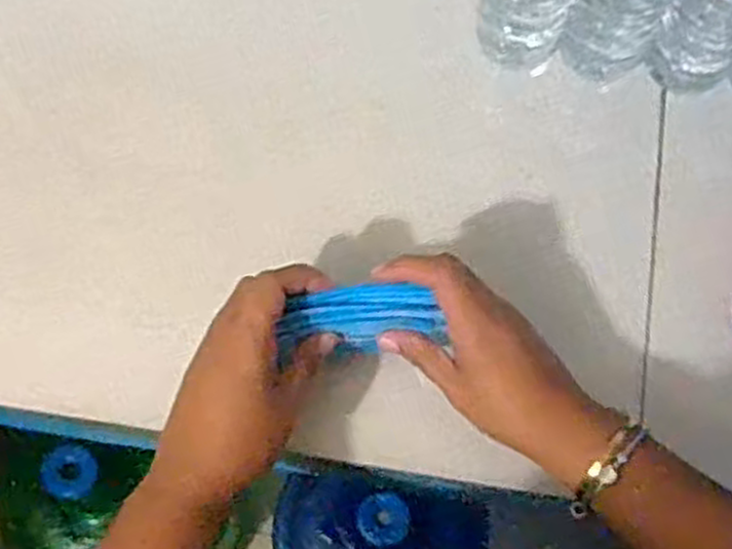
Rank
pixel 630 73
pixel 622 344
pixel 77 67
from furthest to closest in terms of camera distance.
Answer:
1. pixel 77 67
2. pixel 630 73
3. pixel 622 344

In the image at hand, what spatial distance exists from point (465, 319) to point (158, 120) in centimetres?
36.3

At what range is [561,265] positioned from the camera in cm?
56.2

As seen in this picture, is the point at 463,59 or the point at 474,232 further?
the point at 463,59

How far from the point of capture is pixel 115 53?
67.6cm

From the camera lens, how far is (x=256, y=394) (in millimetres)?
434

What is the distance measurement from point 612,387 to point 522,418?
0.431 ft

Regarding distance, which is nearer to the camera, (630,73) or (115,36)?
(630,73)

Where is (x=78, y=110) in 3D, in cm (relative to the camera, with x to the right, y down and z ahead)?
(-22.8, -12.7, 67.3)

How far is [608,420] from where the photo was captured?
449mm

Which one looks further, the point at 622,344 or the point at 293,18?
the point at 293,18

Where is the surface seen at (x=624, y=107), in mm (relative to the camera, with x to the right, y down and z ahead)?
(189, -119, 613)

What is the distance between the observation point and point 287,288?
46.2 cm

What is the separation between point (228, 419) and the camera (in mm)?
423

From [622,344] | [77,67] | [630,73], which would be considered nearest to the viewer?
[622,344]

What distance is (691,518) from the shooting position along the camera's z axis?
16.49 inches

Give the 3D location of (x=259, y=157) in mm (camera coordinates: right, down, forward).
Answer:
(-89, -95, 705)

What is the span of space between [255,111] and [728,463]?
455mm

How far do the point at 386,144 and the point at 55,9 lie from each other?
275 millimetres

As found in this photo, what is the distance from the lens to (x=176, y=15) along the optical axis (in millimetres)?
682

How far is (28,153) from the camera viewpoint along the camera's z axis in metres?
0.661

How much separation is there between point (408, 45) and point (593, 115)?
0.508 ft

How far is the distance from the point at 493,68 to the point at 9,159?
0.379 metres
